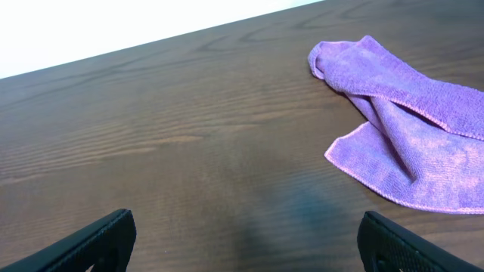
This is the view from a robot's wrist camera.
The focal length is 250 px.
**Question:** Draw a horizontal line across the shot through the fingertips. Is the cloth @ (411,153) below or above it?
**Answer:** above

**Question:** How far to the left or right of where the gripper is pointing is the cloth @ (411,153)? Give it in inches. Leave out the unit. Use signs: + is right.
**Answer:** +5.8

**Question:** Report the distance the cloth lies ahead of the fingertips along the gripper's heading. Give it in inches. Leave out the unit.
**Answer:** 4.5

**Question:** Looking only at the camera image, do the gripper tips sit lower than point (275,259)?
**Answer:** no

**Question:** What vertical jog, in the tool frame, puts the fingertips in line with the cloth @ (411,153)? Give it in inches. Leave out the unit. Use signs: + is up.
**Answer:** -1.4

